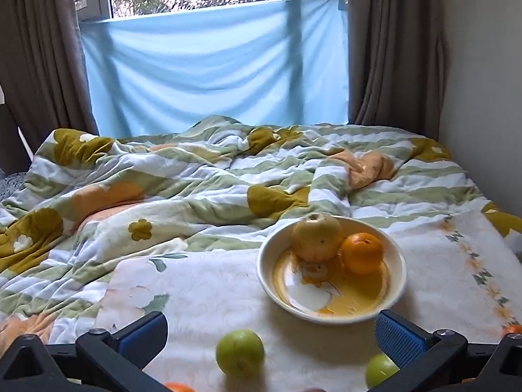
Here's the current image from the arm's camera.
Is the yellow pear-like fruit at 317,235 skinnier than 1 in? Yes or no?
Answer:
no
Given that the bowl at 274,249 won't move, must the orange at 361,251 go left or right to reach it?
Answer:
left
